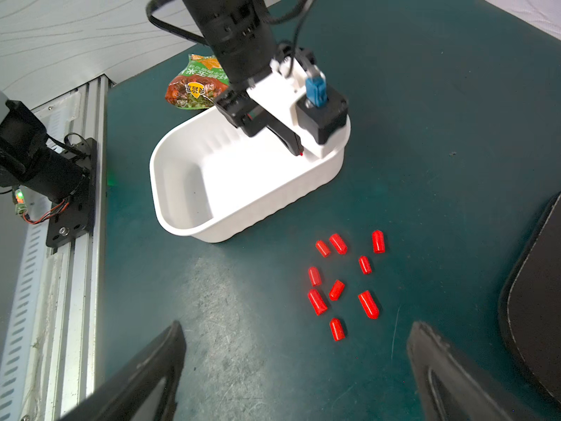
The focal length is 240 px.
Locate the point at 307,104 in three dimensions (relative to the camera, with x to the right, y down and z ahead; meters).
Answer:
(0.024, -0.083, 0.196)

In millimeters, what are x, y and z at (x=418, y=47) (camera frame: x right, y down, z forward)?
(247, -271, 402)

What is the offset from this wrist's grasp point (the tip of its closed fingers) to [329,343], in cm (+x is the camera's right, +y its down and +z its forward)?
(4.5, 7.9, 14.8)

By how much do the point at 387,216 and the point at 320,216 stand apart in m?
0.083

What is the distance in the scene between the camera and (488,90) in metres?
0.329

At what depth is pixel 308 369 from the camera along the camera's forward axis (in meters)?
0.240

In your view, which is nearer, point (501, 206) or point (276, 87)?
point (276, 87)

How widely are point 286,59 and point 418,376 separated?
226 millimetres

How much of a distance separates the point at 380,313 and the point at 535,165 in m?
0.254

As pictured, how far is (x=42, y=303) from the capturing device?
1.150ft

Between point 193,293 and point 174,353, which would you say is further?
point 193,293

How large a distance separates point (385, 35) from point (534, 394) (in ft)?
1.709

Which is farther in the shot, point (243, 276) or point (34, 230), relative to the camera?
point (34, 230)

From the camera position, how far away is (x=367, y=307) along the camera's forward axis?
0.806 feet

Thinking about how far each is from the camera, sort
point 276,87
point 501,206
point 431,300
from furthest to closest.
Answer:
point 501,206
point 431,300
point 276,87

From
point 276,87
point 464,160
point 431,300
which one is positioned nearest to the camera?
point 276,87

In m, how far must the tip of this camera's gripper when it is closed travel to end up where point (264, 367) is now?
0.187

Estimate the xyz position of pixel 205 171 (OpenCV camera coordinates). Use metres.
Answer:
(-0.119, -0.059, 0.387)

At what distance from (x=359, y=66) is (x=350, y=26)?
12.6 centimetres

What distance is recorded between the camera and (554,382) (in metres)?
0.177

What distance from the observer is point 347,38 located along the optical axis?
1.506 feet

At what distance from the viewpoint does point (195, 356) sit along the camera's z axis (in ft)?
0.890

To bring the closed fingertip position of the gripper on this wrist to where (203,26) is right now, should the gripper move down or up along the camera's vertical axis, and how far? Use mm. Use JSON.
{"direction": "up", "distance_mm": 186}

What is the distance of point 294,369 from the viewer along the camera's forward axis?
0.243 meters

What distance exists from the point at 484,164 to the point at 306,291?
0.877 ft

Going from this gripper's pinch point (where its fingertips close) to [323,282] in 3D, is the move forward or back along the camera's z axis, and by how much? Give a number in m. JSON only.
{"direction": "forward", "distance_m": 0.176}

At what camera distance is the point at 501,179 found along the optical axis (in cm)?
27.2
